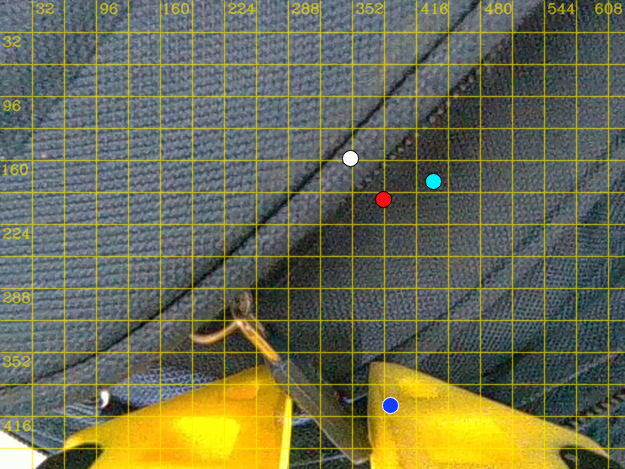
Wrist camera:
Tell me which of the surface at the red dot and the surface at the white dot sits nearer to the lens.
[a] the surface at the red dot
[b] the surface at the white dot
b
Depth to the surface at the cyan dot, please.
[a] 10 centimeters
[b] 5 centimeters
a
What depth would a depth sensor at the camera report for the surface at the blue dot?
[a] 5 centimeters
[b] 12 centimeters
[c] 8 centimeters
c
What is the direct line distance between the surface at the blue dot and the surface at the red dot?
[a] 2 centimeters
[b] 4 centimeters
b
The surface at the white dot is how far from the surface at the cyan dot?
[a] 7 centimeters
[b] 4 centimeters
b
